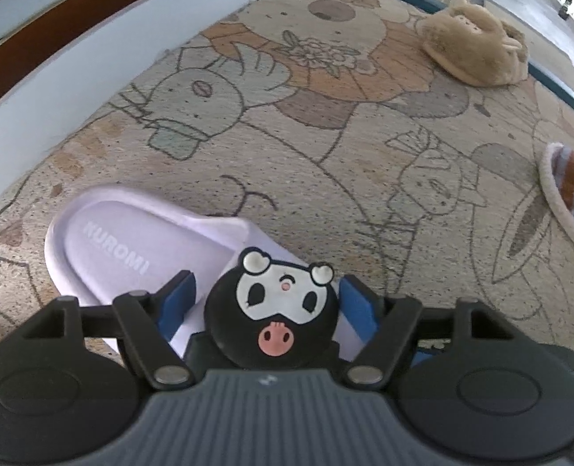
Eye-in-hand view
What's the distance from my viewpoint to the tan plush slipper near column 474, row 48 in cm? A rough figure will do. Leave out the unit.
32

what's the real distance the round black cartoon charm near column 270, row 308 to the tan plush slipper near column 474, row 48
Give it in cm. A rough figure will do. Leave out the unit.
40

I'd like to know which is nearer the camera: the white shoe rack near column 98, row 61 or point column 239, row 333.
point column 239, row 333

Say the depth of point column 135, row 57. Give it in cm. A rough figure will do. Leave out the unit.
28

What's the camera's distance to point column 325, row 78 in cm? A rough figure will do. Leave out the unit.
33

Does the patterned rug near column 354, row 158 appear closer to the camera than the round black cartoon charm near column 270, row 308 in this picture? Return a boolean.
false

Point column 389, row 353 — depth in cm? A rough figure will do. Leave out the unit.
7

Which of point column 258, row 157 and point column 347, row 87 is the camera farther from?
point column 347, row 87

